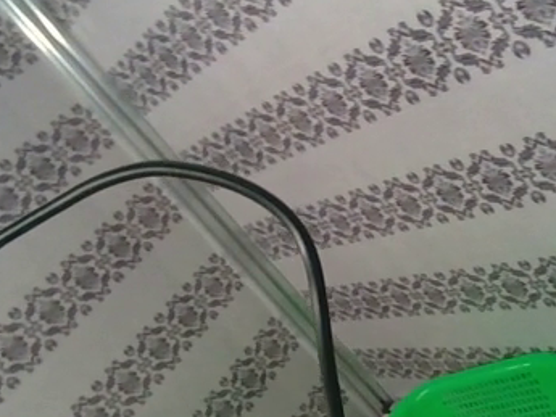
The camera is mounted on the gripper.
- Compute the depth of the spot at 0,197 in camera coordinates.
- about 31.4 in
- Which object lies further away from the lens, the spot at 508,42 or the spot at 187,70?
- the spot at 187,70
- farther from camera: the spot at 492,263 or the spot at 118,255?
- the spot at 118,255
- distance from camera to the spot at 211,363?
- about 35.6 in
